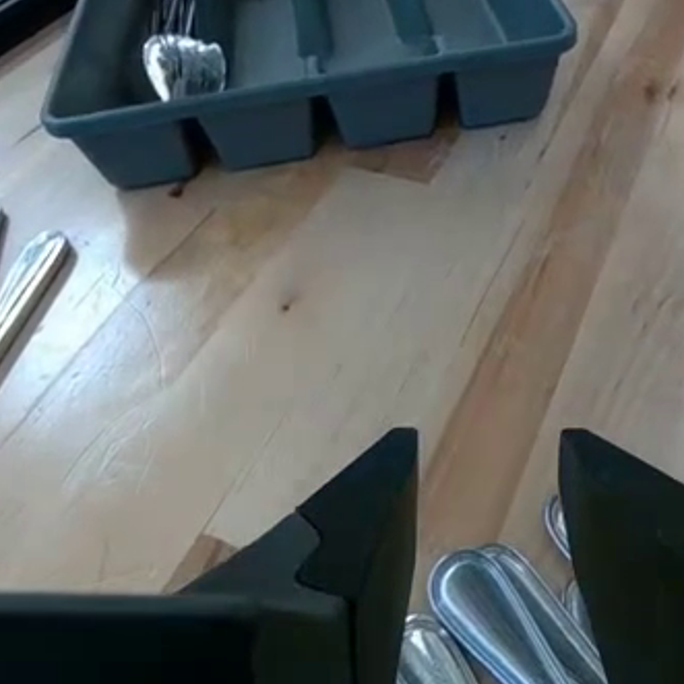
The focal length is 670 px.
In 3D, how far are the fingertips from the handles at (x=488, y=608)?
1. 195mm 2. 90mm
2
